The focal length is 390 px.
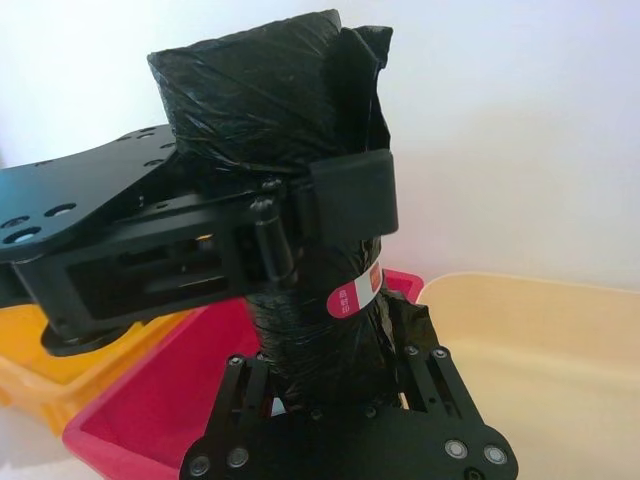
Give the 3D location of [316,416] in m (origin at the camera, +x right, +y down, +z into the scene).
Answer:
(-0.002, 0.050, 0.110)

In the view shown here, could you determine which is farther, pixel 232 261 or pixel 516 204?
pixel 516 204

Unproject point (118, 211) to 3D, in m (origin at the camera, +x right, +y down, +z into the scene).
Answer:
(-0.042, -0.006, 0.081)

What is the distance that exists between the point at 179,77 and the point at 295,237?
0.141ft

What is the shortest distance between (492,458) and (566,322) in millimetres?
295

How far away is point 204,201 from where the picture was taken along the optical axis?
0.269 ft

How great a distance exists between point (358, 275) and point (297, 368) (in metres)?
0.036

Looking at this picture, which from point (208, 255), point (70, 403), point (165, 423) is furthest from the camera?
point (165, 423)

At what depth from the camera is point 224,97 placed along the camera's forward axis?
0.083 m

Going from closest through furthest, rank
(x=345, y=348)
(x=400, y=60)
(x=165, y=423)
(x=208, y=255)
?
(x=208, y=255) < (x=345, y=348) < (x=165, y=423) < (x=400, y=60)

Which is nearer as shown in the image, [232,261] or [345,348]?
[232,261]

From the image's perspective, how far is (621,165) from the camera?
1.044ft

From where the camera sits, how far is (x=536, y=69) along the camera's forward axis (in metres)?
0.313

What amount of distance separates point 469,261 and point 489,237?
0.116 ft

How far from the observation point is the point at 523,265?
389 millimetres

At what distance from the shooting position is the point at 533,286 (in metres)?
0.335

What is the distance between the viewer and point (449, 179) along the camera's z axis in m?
0.383

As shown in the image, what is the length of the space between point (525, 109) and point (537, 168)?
53 millimetres

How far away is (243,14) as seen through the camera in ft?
1.288

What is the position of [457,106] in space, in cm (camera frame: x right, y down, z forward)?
(12.1, -11.9, 34.9)

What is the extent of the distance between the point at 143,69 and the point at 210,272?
48.9cm

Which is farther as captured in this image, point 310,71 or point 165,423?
point 165,423

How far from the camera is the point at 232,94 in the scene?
0.083m
